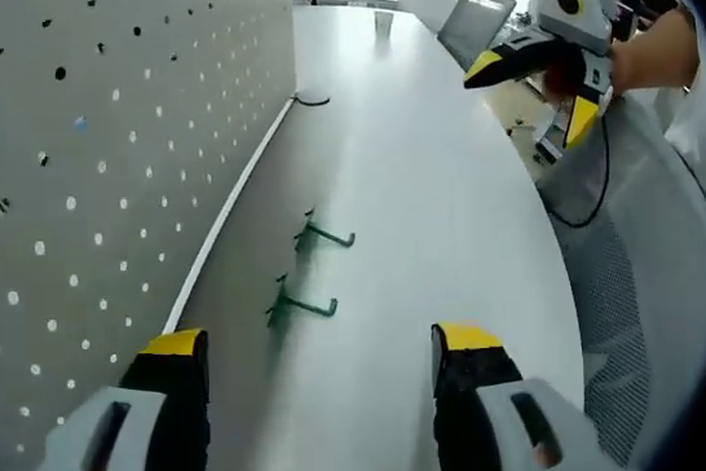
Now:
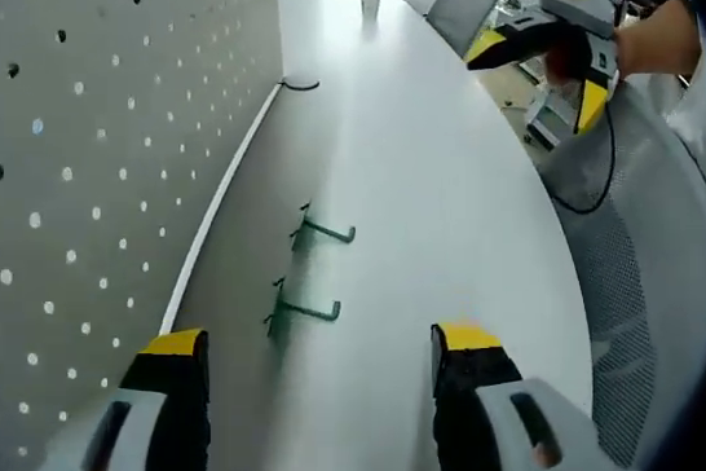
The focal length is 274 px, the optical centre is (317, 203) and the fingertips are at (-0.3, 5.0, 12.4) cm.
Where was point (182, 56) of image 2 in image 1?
[204, 69]
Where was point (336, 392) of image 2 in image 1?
[335, 388]
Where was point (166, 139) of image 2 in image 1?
[186, 143]
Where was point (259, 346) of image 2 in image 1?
[260, 336]
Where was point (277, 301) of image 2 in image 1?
[279, 295]
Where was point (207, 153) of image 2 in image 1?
[222, 159]
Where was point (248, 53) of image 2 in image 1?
[264, 68]
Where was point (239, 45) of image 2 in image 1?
[256, 62]
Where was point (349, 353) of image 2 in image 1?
[345, 348]
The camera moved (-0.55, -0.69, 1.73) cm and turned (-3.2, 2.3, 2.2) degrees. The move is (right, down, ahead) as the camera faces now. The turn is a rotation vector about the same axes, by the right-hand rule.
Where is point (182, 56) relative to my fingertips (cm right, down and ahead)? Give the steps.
In image 1: (204, 69)
Lens distortion: too large to triangulate
Estimated depth ≈ 14.3 cm
Right of the camera ≈ -8.7 cm
Down from the camera ≈ -9.5 cm
From the fingertips = (right, down, depth) - fingertips = (-8.7, -9.5, 14.3) - (-0.3, 5.0, 12.4) = (-8.4, -14.5, 1.9) cm
Between the fingers? no
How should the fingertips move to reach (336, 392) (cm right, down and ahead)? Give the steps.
In image 1: (335, 388)
Lens distortion: too large to triangulate
Estimated depth ≈ 13.7 cm
Right of the camera ≈ 1.2 cm
Down from the camera ≈ 11.4 cm
From the fingertips = (right, down, depth) - fingertips = (1.2, 11.4, 13.7) - (-0.3, 5.0, 12.4) = (1.5, 6.4, 1.3) cm
Between the fingers? no
